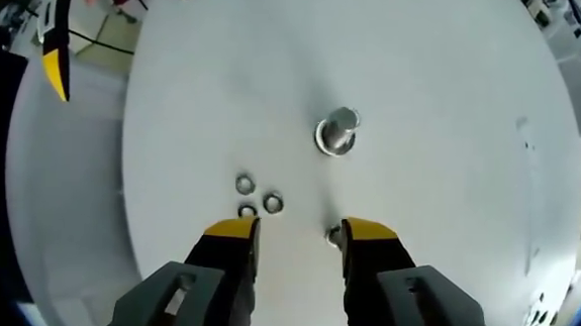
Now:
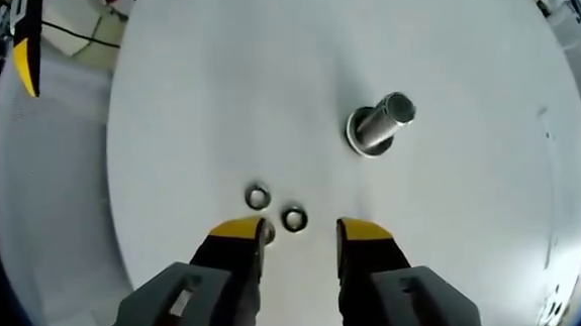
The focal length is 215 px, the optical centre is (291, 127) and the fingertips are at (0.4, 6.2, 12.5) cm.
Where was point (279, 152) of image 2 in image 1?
[261, 150]
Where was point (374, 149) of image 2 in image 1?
[338, 150]
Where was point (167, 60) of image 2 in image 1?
[176, 69]
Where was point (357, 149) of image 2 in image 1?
[323, 150]
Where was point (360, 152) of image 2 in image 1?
[326, 152]
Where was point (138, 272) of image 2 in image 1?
[146, 258]
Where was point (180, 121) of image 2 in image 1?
[185, 123]
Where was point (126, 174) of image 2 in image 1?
[139, 168]
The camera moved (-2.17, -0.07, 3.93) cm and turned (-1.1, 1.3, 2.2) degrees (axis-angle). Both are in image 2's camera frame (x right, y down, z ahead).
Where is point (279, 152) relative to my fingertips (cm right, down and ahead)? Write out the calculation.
In image 1: (261, 150)
Lens distortion: small
With the camera's turn undone = (261, 150) rotated by (1.1, -1.3, -2.2) degrees = (257, 147)
Disparity in x = 257 - 279 = -22 px
Pixels from centre = 257 - 291 = -34 px
Depth = (focal length · move right - pixels from centre · move ahead) / disparity = (215 · (-2.17) - (-34) · 3.93) / (-22) = (-466.55 - (-133.62)) / (-22) = -332.93 / (-22) = 15.1 cm
Right of the camera = (x - centre x) · depth / focal length = (279 - 291) · 15.1 / 215 = -0.8 cm
Down from the camera = (y - centre y) · depth / focal length = (152 - 127) · 15.1 / 215 = 1.8 cm
From the fingertips = (right, down, depth) - fingertips = (-0.8, 1.8, 15.1) - (0.4, 6.2, 12.5) = (-1.2, -4.4, 2.6) cm
Between the fingers? no
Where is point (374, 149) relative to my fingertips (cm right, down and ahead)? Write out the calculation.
In image 1: (338, 150)
Lens distortion: too large to triangulate
Estimated depth ≈ 14.1 cm
Right of the camera ≈ 5.8 cm
Down from the camera ≈ 1.5 cm
From the fingertips = (right, down, depth) - fingertips = (5.8, 1.5, 14.1) - (0.4, 6.2, 12.5) = (5.4, -4.7, 1.6) cm
Between the fingers? no
